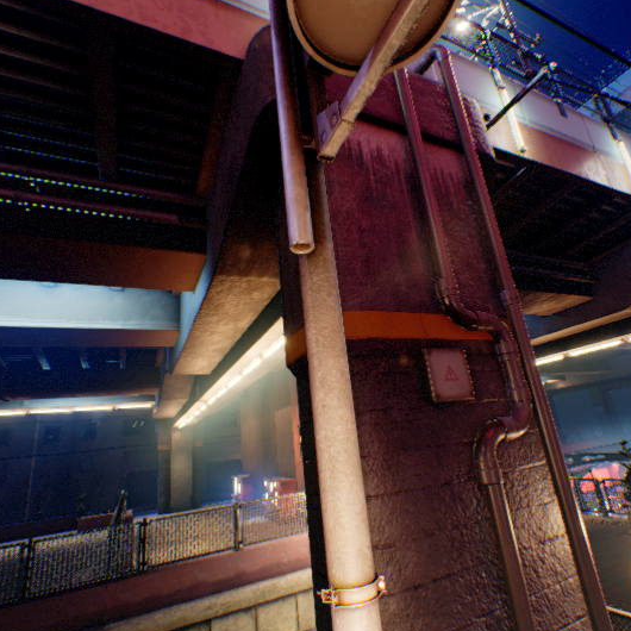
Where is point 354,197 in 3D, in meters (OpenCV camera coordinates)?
(0.49, -1.48, 4.74)

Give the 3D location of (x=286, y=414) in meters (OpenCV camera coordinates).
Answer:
(-1.64, 5.74, 22.23)

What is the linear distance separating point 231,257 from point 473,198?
4.24 meters

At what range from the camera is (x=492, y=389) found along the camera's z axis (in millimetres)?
4672

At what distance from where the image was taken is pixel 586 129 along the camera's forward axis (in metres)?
10.3

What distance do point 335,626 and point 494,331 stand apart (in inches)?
155

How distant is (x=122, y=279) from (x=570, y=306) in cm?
1594

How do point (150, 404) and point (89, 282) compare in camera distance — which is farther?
point (150, 404)

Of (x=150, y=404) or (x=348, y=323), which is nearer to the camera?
(x=348, y=323)

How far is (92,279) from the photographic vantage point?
8870 millimetres

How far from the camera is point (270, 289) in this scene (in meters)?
8.26

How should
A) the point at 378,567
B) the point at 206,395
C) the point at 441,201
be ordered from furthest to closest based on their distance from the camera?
the point at 206,395
the point at 441,201
the point at 378,567

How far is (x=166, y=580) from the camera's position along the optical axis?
10.3 metres

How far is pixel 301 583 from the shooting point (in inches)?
441

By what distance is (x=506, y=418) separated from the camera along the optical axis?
13.9 feet

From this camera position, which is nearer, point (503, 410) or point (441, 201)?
point (503, 410)

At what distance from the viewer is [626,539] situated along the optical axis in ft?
34.2

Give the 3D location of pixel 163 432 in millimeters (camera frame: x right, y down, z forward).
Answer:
(-11949, 9275, 30974)

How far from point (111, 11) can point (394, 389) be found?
6035mm

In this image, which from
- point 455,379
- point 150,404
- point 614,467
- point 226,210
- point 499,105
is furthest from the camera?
point 614,467

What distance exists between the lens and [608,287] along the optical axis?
527 inches

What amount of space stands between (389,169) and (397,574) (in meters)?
4.71

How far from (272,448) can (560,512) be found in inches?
855
